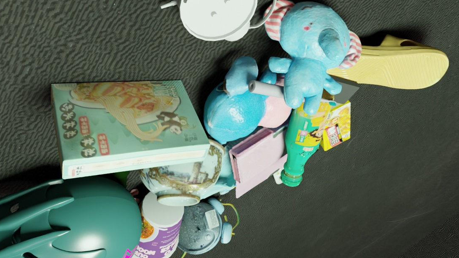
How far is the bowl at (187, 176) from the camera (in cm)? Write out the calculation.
Edge pixels: (145, 186), (224, 150)
Real size ≈ 15.5 cm
Apparent size = √((224 - 145)² + (186 - 150)²) = 87 px
Focal length ≈ 390 px
Depth = focal length × real size / apparent size = 390 × 15.5 / 87 = 69.5 cm
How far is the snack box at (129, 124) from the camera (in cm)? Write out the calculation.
Edge pixels: (56, 135), (198, 117)
Real size ≈ 20.5 cm
Apparent size = √((198 - 56)² + (135 - 117)²) = 143 px
Depth = focal length × real size / apparent size = 390 × 20.5 / 143 = 55.9 cm
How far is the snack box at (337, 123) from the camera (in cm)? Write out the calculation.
Edge pixels: (347, 101), (335, 146)
Real size ≈ 11.1 cm
Apparent size = √((347 - 335)² + (146 - 101)²) = 47 px
Depth = focal length × real size / apparent size = 390 × 11.1 / 47 = 92.1 cm
